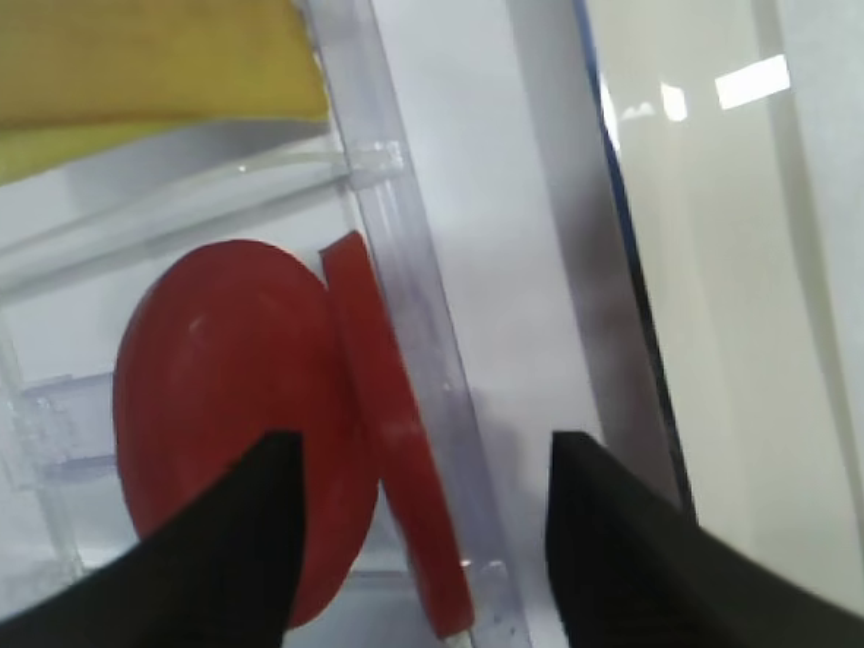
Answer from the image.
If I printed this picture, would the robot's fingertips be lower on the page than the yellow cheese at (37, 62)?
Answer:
Yes.
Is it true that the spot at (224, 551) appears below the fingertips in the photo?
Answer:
Yes.
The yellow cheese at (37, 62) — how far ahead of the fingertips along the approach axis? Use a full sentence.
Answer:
Along the gripper's pointing direction, the yellow cheese at (37, 62) lies ahead of the fingertips by 1.5 in.
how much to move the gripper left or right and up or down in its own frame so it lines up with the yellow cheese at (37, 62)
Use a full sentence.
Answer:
In the gripper's frame, pointing the fingers straight at the yellow cheese at (37, 62) calls for a shift of 2.8 in to the left and 2.6 in up.
